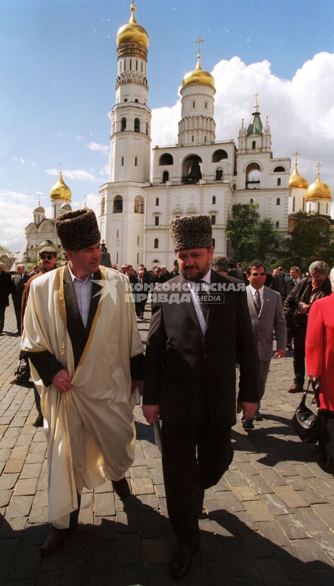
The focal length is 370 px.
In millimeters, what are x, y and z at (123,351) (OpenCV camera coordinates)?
(-304, 410, 2582)

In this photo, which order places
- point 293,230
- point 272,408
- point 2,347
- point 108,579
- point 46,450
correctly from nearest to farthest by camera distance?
point 108,579, point 46,450, point 272,408, point 2,347, point 293,230

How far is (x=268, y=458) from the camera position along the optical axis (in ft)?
11.7

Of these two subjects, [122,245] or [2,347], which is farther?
[122,245]

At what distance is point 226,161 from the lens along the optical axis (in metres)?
46.9

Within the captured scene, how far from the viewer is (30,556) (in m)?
2.26

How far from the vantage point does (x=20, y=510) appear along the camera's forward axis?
2.70 meters

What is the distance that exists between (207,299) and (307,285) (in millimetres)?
3916

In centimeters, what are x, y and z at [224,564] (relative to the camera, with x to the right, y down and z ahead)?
(35, 164, 222)

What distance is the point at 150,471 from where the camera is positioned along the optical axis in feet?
10.8

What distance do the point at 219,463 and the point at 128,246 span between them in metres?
45.6

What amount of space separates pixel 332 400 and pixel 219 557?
163cm

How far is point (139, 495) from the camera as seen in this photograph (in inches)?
115

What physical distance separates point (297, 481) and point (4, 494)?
2.41m

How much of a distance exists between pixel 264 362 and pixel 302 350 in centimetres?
150

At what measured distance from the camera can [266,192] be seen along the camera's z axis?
153 ft

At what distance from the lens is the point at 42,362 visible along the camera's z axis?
237 cm

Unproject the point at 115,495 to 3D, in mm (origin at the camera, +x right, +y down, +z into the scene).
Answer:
(-407, 1596, 2910)

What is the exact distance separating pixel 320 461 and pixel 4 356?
6.31 metres

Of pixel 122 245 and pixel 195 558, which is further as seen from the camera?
pixel 122 245

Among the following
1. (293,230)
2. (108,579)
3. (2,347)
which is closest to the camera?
(108,579)

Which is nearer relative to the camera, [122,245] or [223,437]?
[223,437]

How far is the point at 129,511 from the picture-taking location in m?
2.72
